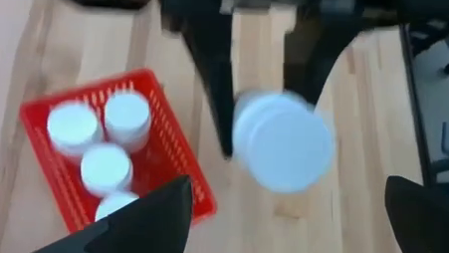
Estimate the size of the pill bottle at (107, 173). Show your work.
True size ≈ 4.1 cm
Endpoints: (107, 143), (107, 195)
Apparent size = 195 - 143 = 52 px
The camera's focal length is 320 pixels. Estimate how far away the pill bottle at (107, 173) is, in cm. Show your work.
Depth = focal length * true size / apparent size = 320 * 4.1 / 52 = 25.2 cm
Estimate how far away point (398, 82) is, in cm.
49.9
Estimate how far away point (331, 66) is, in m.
0.165
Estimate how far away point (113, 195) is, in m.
0.249
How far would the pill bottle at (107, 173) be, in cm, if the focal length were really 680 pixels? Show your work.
Depth = focal length * true size / apparent size = 680 * 4.1 / 52 = 53.6 cm
